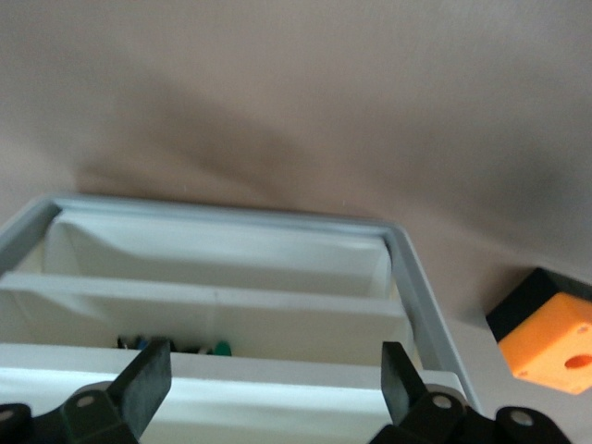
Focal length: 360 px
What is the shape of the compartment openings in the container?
Roughly rectangular

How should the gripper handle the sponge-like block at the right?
Grip it gently, without crushing it

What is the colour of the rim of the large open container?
Grey

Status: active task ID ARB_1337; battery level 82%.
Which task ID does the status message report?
The status message reports the task ID ARB_1337.

Estimate depth: the spot at (222, 277). Reply in plain English.
Looks like 30 centimetres.

